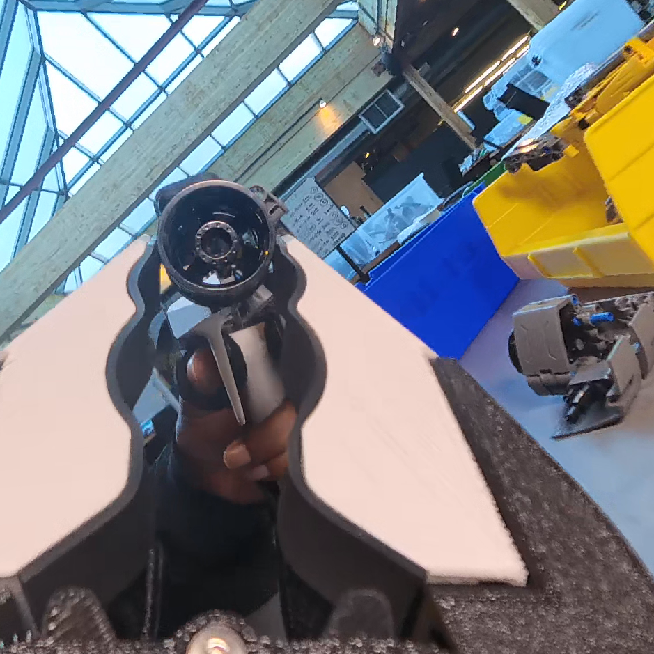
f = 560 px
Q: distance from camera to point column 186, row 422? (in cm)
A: approx. 30 cm
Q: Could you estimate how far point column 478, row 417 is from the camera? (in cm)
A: approx. 9 cm
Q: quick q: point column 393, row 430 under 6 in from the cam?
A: yes
